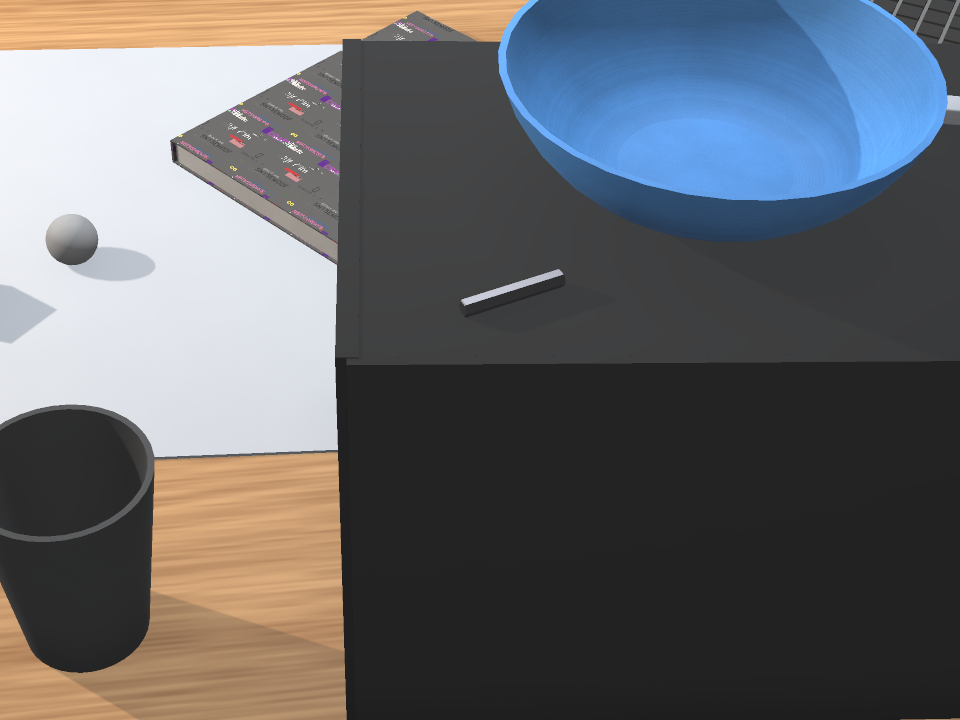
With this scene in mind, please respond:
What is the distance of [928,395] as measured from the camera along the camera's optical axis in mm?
606

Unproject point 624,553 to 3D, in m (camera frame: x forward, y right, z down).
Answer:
(0.658, 0.058, 0.077)

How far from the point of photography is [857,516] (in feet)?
2.131

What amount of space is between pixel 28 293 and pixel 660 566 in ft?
1.471

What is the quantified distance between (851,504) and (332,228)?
1.377ft

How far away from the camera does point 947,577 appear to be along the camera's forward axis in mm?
678

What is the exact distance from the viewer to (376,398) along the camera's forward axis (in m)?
0.594

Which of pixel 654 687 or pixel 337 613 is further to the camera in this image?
pixel 337 613

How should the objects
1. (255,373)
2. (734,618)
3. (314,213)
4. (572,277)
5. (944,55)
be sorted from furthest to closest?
(314,213), (255,373), (944,55), (734,618), (572,277)

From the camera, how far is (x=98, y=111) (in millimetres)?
1080

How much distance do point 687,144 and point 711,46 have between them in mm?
54

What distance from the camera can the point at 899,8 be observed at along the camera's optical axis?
1182 millimetres

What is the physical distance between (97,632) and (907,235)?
0.386m

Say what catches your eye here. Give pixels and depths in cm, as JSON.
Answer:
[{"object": "bowl", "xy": [723, 107], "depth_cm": 70.3}, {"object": "cup", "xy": [90, 570], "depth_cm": 69.3}]

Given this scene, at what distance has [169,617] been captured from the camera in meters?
0.775

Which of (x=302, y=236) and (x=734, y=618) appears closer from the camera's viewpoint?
(x=734, y=618)

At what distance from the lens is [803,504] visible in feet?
2.110

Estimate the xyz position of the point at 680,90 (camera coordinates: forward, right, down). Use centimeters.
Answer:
(70.6, 8.6, -11.6)
